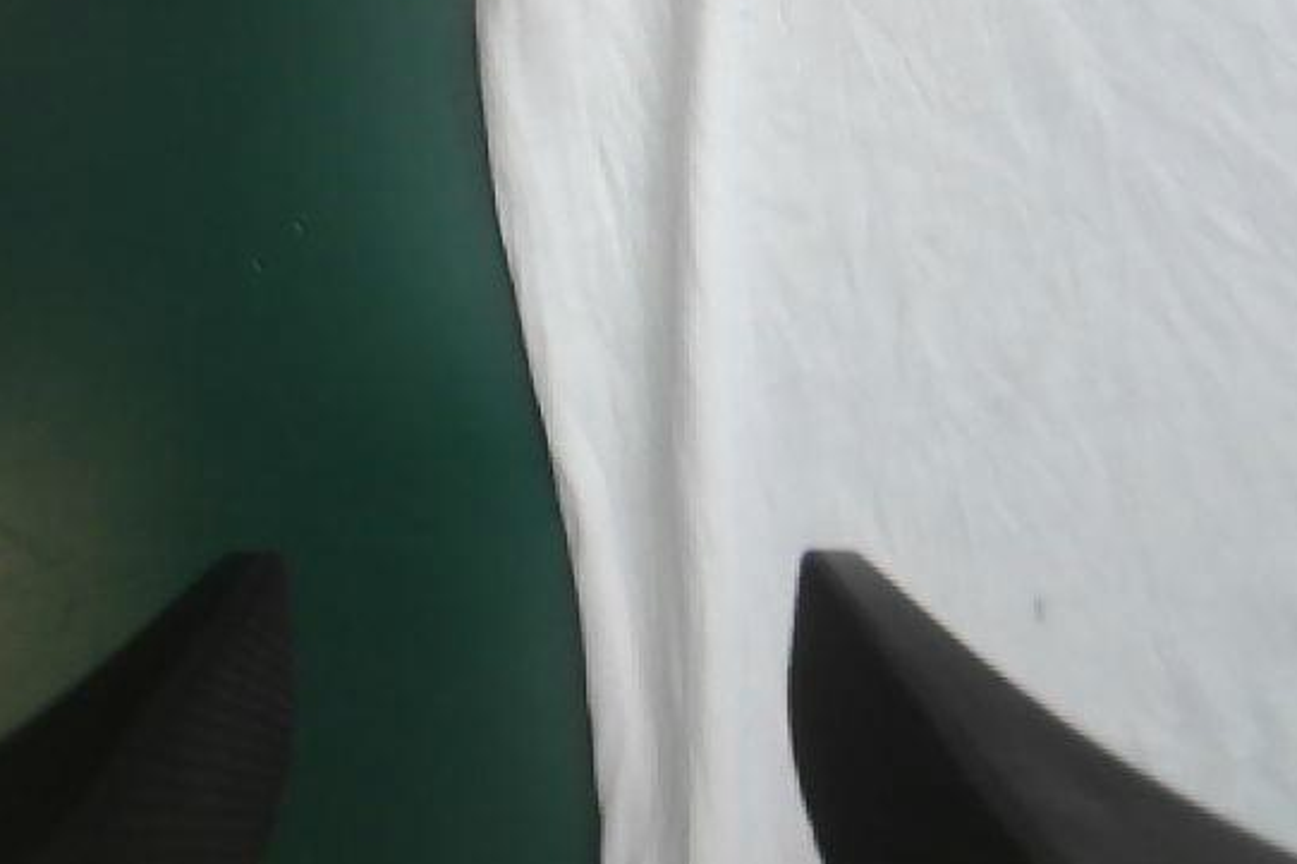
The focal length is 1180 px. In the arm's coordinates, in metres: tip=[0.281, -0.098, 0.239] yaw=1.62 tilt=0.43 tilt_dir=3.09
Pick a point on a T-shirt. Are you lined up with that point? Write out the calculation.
T-shirt: at (908, 238)
Spot straight below the gripper: (515, 503)
Error right in the image ≈ 0.096 m
Error up in the image ≈ 0.060 m
Image right, in the arm's axes = (cos(yaw), sin(yaw)) = (cos(1.62), sin(1.62)) = (-0.049, 0.999)
Image up, in the arm's axes = (-sin(yaw), cos(yaw)) = (-0.999, -0.049)
Move = error right * image right + error up * image up = 0.096 * (-0.049, 0.999) + 0.060 * (-0.999, -0.049) = (-0.065, 0.093) m
Goal = tip + move = (0.281, -0.098) + (-0.065, 0.093) = (0.216, -0.005) m
Length of the move = sqrt((-0.065)^2 + 0.093^2) = 0.113 m
Lined up (within 0.02 m)? 0.113 >= 0.02, so no
